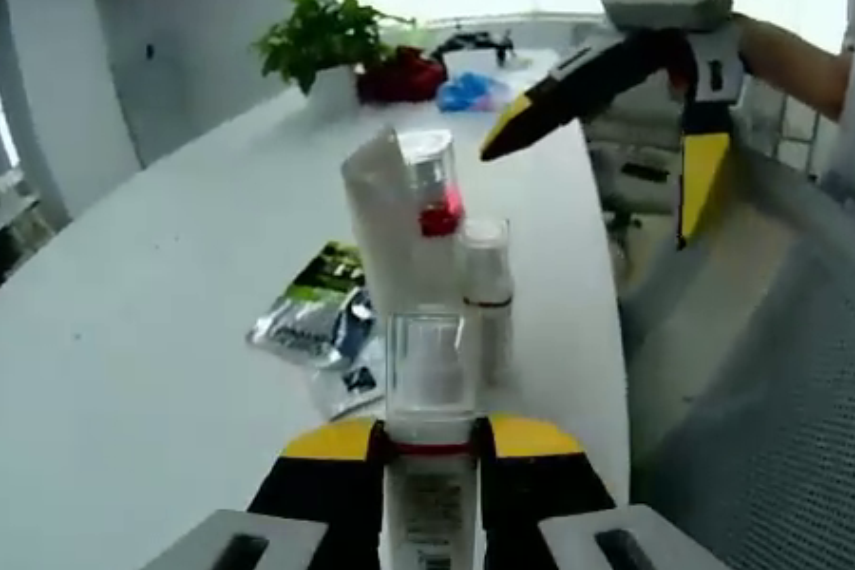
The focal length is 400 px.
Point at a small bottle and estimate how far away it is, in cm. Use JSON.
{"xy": [485, 272], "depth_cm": 20.7}
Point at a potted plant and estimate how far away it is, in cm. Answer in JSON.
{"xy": [329, 40], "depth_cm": 81.2}
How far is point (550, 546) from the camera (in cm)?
4.9
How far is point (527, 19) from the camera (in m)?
1.781
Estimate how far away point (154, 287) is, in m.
0.437
